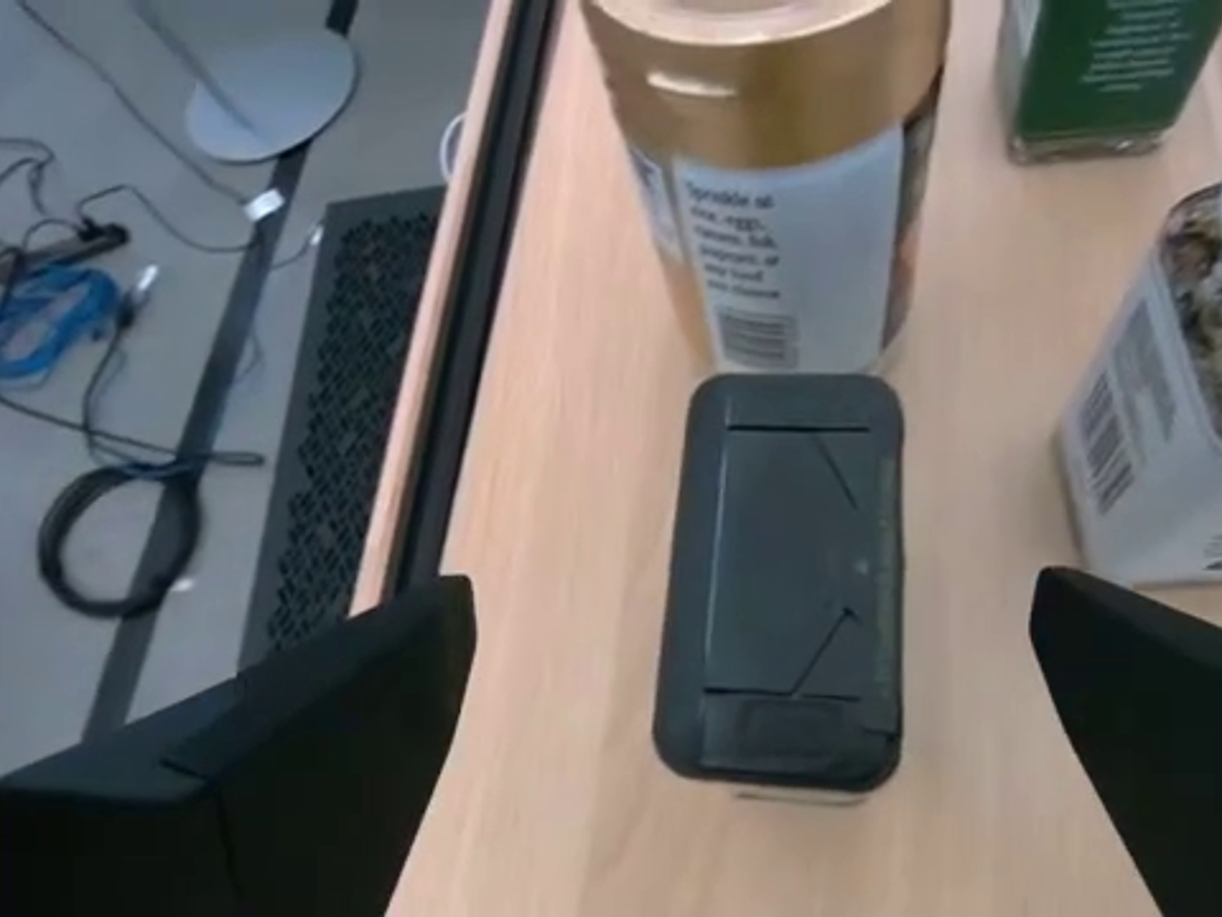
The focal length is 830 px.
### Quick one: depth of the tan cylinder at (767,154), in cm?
It's 13 cm away.

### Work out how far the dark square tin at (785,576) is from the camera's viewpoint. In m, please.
0.11 m, roughly.

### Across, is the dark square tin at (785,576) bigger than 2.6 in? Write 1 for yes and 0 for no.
0

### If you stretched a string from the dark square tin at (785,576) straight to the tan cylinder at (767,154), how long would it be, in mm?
About 66 mm.

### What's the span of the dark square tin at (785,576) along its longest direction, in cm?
About 6 cm, I think.

